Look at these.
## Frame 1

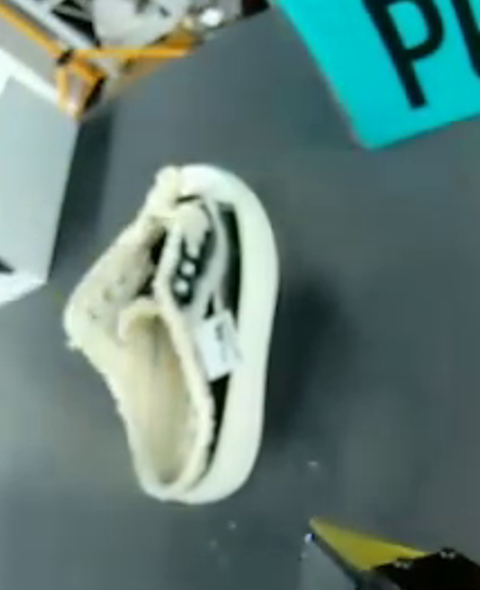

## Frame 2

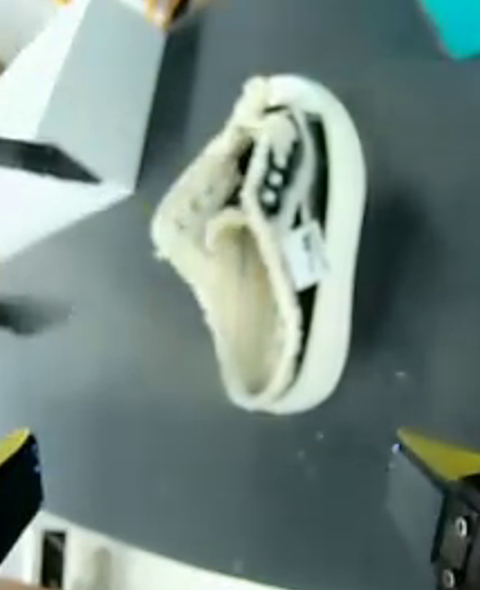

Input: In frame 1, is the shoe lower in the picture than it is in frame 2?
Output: yes
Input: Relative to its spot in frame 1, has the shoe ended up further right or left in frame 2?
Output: right
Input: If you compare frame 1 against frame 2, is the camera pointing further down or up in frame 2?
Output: down
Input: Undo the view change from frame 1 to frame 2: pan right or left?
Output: right
